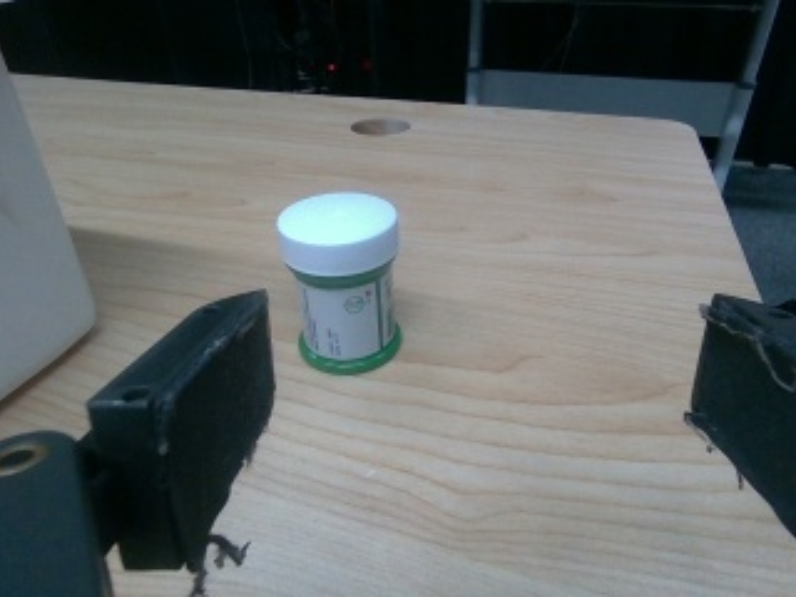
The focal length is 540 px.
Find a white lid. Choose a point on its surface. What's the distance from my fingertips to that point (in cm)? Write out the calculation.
Where the fingertips would meet: at (472, 329), depth ~ 11.2 cm
White lid: at (337, 227), depth ~ 17.6 cm
Ahead = object depth - fingertip depth = 17.6 - 11.2 = 6.4 cm
Right of the fingertips ~ -3.9 cm
Down from the fingertips ~ -2.9 cm
Total distance = sqrt(ahead**2 + right**2 + down**2) = sqrt(6.4**2 + (-3.9)**2 + (-2.9)**2) = 8.0 cm
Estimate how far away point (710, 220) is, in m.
0.308
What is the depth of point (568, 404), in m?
0.187
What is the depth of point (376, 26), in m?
1.866
